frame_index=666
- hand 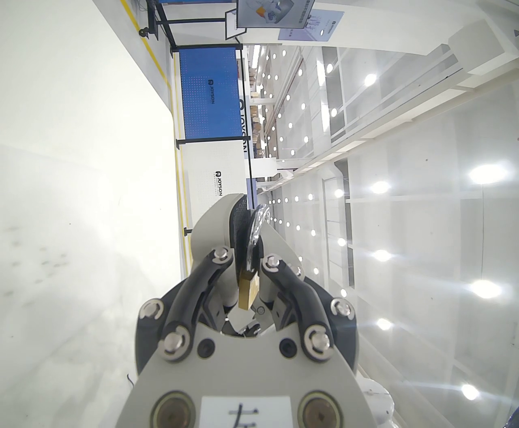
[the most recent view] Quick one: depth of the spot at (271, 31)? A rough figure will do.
Roughly 9ft from the viewpoint.
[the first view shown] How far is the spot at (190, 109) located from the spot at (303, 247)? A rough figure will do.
It's about 32ft.
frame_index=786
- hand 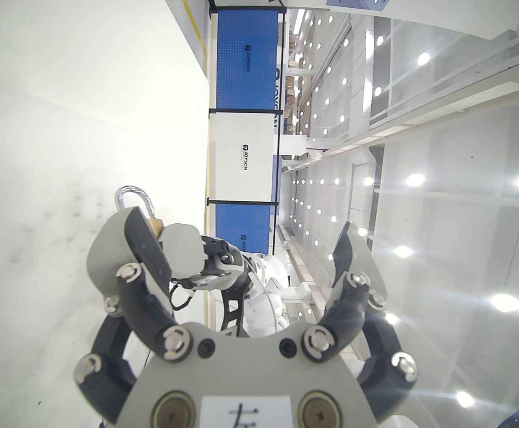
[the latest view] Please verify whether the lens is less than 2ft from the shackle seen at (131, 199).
Yes.
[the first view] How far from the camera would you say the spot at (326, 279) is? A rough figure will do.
Its depth is about 31ft.
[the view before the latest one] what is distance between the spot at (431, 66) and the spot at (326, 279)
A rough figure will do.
28ft
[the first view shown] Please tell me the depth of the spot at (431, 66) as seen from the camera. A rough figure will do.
About 15ft from the camera.
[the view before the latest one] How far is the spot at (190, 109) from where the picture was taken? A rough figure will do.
Around 10ft.
